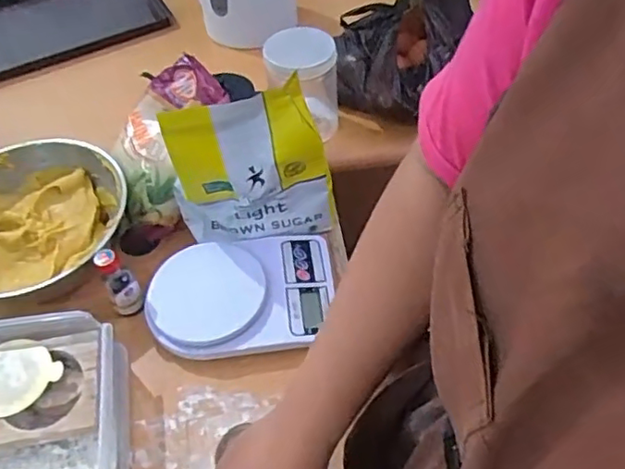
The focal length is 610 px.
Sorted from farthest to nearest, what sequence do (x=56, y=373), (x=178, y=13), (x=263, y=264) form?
1. (x=178, y=13)
2. (x=263, y=264)
3. (x=56, y=373)

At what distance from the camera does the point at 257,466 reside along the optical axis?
43.3 cm

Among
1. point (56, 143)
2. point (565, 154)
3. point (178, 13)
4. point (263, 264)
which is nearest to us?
point (565, 154)

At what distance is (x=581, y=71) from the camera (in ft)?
0.66

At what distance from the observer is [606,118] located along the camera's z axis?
0.631 ft

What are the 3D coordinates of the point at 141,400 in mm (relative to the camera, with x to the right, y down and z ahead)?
(-172, 166, 615)

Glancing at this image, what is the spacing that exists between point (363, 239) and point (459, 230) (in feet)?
0.69

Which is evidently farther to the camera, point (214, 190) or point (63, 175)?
point (63, 175)

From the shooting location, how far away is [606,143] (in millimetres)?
191

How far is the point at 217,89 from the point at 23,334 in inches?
13.10

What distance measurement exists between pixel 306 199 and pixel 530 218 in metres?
0.48

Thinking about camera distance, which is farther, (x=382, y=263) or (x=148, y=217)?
(x=148, y=217)

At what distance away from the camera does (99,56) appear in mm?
1011

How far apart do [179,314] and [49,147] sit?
0.933ft

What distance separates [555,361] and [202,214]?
0.55 metres

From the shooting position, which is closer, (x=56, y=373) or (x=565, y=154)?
(x=565, y=154)

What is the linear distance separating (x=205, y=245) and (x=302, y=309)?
0.437 ft

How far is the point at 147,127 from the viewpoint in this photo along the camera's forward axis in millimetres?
710

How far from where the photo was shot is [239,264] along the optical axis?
0.67 m

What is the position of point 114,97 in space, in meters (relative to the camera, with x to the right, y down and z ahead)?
(-0.359, -0.247, 1.094)

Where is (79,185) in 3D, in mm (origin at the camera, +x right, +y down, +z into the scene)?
(-283, -59, 736)

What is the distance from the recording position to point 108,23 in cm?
116.1

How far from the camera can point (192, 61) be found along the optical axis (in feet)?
2.31
